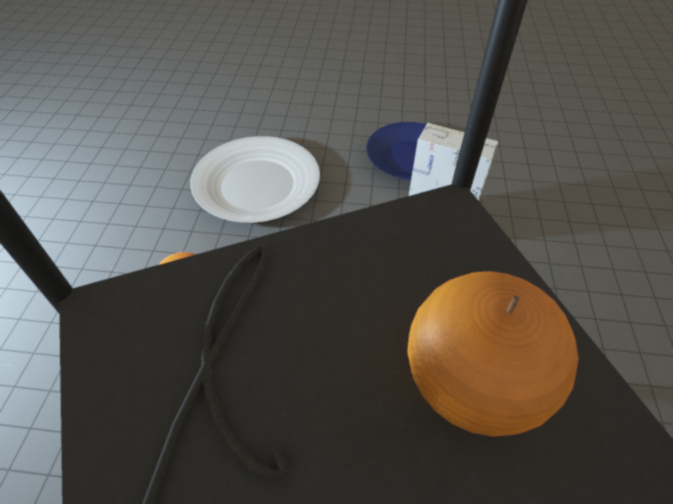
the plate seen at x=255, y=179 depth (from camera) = 82.2 centimetres
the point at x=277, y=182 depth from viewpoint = 81.7 centimetres
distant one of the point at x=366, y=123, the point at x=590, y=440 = the point at x=366, y=123
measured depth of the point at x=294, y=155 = 84.6 centimetres
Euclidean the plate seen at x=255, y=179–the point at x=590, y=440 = 67.9 centimetres
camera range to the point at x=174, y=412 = 24.8 centimetres
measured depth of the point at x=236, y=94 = 99.5 centimetres
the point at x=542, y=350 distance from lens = 19.6 centimetres
